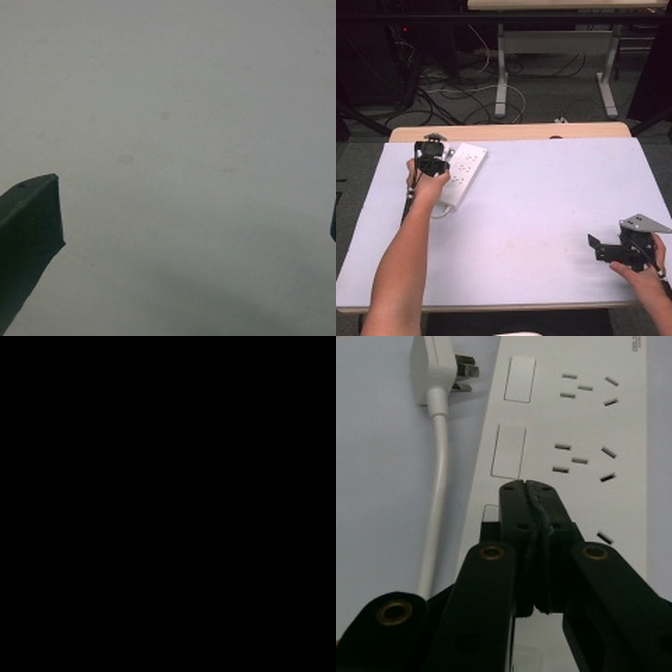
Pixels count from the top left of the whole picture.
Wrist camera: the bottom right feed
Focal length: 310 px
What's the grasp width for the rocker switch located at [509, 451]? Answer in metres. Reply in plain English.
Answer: The real width of the rocker switch located at [509, 451] is roughly 0.014 metres.
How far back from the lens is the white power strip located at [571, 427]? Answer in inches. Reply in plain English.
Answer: The white power strip located at [571, 427] is at a depth of 6.3 inches.
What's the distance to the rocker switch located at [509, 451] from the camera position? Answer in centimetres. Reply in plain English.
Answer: The rocker switch located at [509, 451] sits 15.4 centimetres from the camera.
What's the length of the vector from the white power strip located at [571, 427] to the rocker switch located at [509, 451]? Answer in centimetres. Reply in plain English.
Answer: A string stretched from the white power strip located at [571, 427] to the rocker switch located at [509, 451] would measure 3.6 centimetres.
